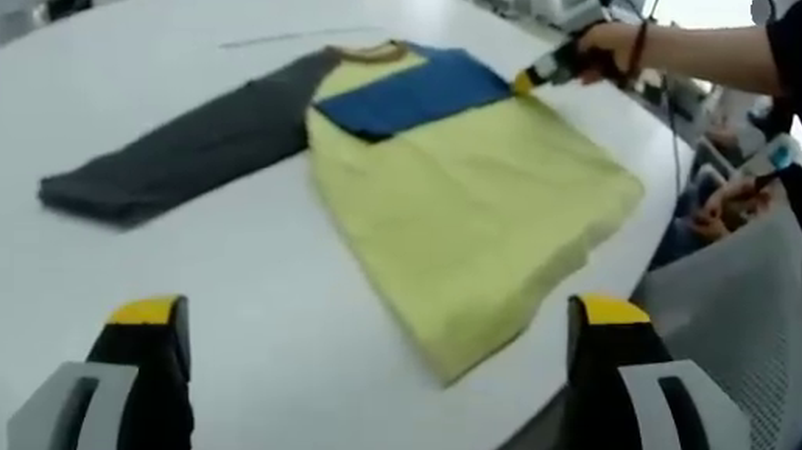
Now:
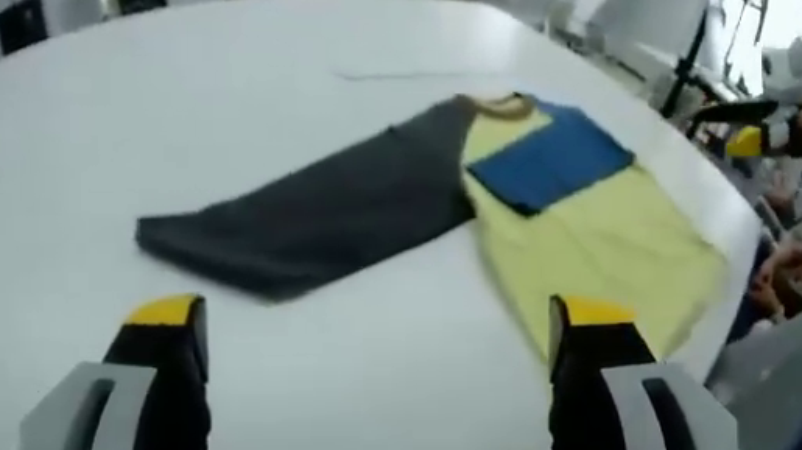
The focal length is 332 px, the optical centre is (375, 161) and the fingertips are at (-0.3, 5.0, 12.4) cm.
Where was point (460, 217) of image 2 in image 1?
[297, 146]
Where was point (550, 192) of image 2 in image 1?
[405, 120]
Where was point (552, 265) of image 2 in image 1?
[399, 188]
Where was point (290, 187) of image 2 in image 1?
[157, 137]
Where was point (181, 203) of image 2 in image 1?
[73, 162]
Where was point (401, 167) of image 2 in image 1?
[250, 110]
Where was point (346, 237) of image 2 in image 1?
[194, 169]
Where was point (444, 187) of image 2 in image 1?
[287, 123]
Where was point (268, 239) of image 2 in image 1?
[133, 178]
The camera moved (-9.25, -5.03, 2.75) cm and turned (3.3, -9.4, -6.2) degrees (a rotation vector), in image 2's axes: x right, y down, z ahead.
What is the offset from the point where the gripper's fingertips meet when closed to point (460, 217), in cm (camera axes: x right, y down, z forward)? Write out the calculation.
In image 1: (297, 146)
Lens distortion: small
Corrected for the turn = (297, 146) rotated by (-3.3, 9.4, 6.2) degrees = (354, 160)
Shift in x = 354 − 460 = -106 px
Pixels from centre = 354 − 375 = -21 px
Depth = (focal length × move right − pixels from centre × move ahead) ÷ shift = (332 × (-9.25) − (-21) × 2.75) ÷ (-106) = (-3071 − (-57.75)) ÷ (-106) = -3013.25 ÷ (-106) = 28.4 cm
Right of the camera ≈ 7.5 cm
Down from the camera ≈ 4.9 cm
From the fingertips = (right, down, depth) − fingertips = (7.5, 4.9, 28.4) − (-0.3, 5.0, 12.4) = (7.8, -0.1, 16.0) cm
Between the fingers? no
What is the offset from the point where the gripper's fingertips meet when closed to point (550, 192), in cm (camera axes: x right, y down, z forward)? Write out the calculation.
In image 1: (405, 120)
Lens distortion: too large to triangulate
Estimated depth ≈ 31.6 cm
Right of the camera ≈ 18.5 cm
Down from the camera ≈ 3.3 cm
From the fingertips = (right, down, depth) − fingertips = (18.5, 3.3, 31.6) − (-0.3, 5.0, 12.4) = (18.8, -1.7, 19.2) cm
Between the fingers? no
